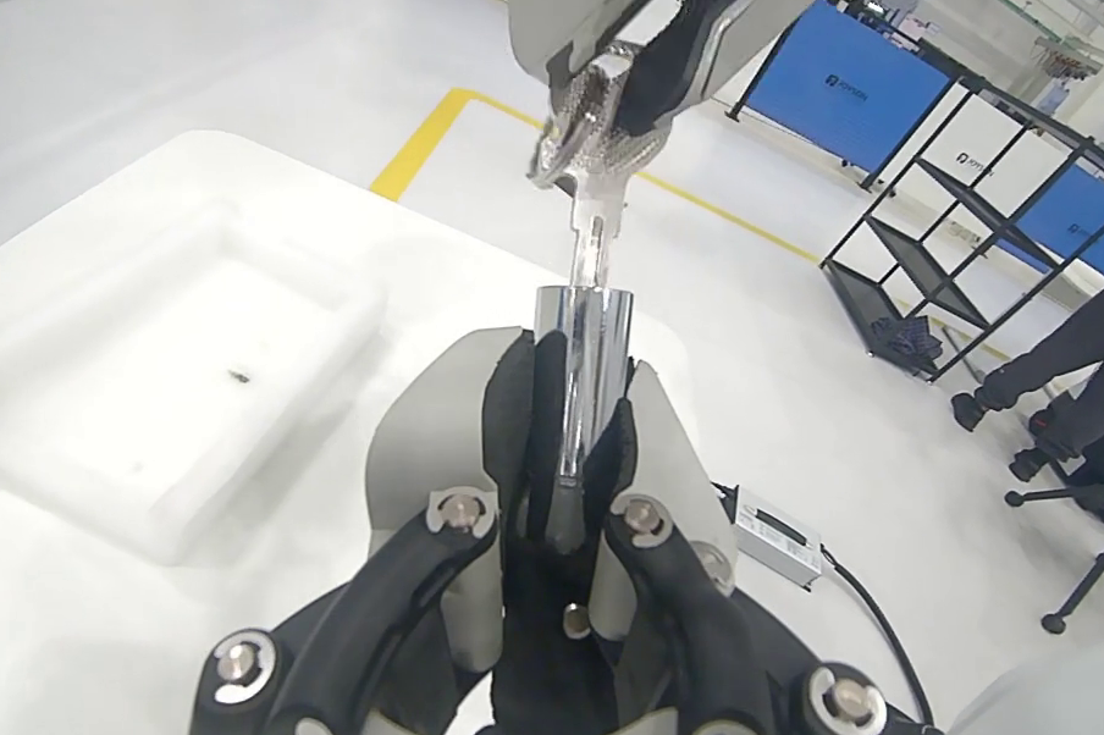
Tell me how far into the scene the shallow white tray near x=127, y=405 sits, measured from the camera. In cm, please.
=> 35.7 cm
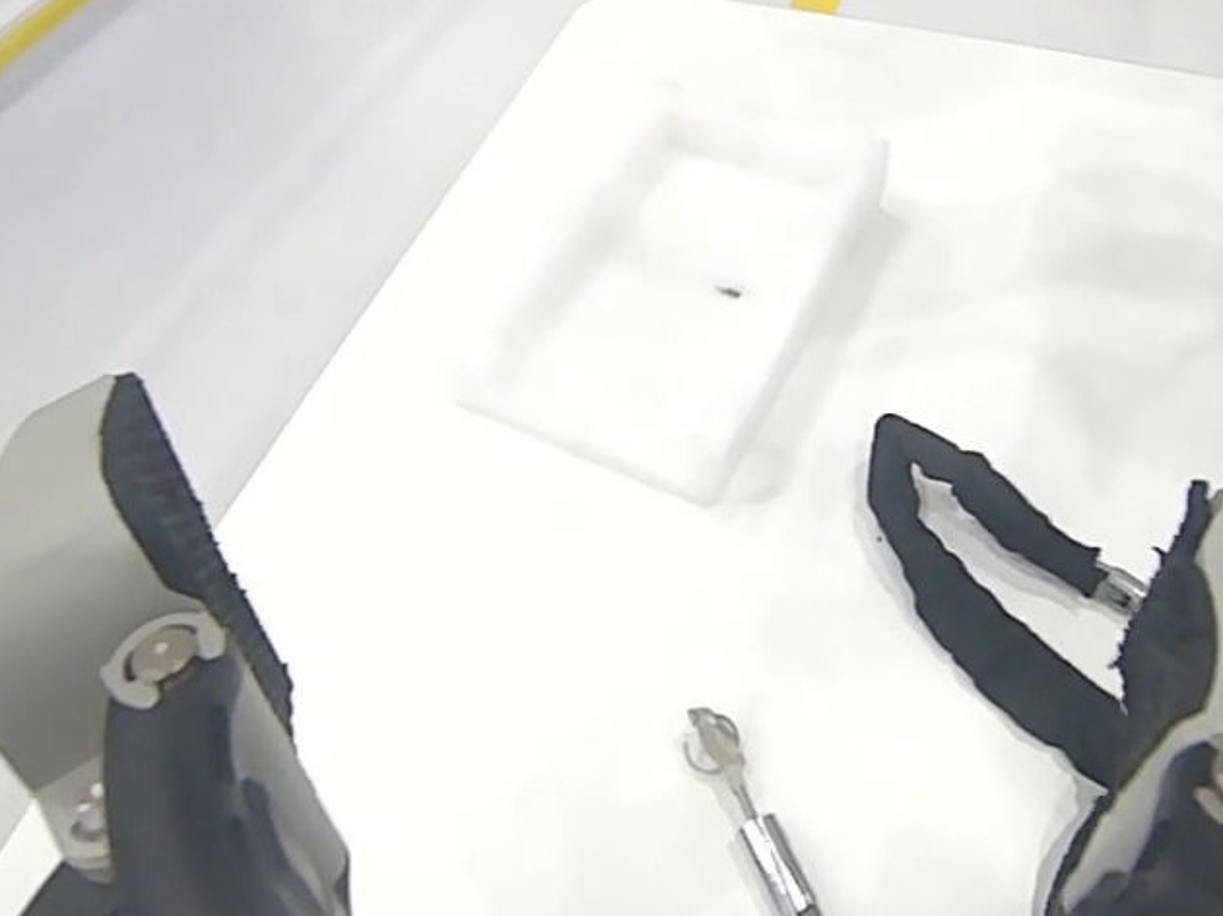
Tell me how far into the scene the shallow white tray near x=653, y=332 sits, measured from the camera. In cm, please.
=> 51.8 cm
